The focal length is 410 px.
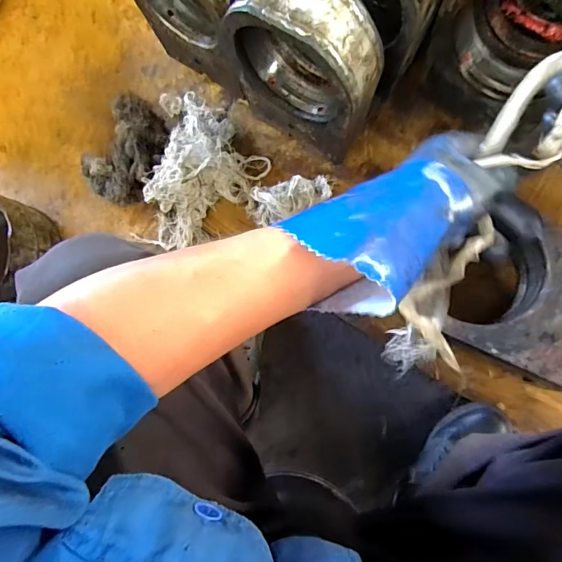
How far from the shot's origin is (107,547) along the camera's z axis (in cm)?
21.2

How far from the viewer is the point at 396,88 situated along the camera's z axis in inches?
30.51

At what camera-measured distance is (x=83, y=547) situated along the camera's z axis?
0.21 meters

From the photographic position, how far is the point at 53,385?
0.654 ft

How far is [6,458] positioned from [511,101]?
0.39 metres

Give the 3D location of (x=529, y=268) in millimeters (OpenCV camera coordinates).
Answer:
(408, -21, 686)

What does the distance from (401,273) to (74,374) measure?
181 millimetres

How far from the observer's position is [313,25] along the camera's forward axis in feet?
1.65

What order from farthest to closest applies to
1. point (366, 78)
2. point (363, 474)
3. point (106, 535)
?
point (363, 474) → point (366, 78) → point (106, 535)

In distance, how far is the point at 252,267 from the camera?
0.825 feet

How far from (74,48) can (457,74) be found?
786 mm

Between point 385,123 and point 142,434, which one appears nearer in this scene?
point 142,434

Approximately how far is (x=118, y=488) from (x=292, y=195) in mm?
585

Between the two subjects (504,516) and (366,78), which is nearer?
(504,516)

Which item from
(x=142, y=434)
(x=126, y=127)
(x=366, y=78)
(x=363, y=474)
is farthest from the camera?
(x=126, y=127)

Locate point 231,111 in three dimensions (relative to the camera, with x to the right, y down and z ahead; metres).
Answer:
(-0.102, -0.347, 0.838)

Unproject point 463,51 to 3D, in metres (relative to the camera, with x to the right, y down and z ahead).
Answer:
(0.295, -0.370, 0.665)

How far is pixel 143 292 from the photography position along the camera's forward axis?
23.7 centimetres

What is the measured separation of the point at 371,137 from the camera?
0.80 metres

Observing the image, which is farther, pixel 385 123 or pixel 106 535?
pixel 385 123

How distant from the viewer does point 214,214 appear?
81.5 centimetres

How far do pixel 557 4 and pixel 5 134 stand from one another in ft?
3.27

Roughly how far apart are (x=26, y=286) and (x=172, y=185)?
18.49 inches
